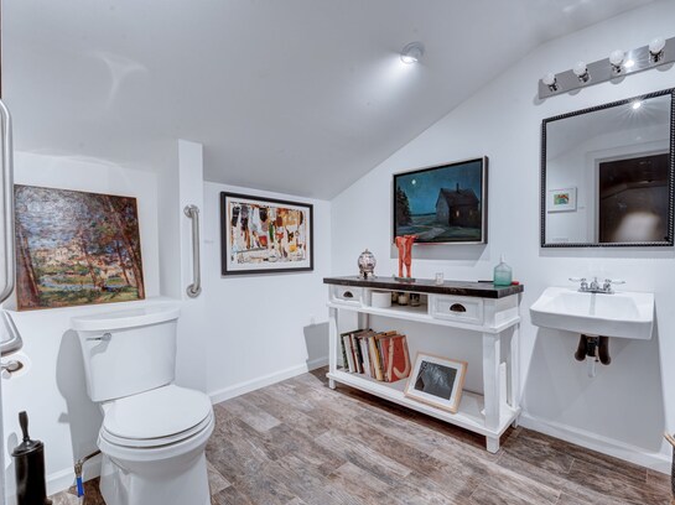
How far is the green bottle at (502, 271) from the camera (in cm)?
207.4
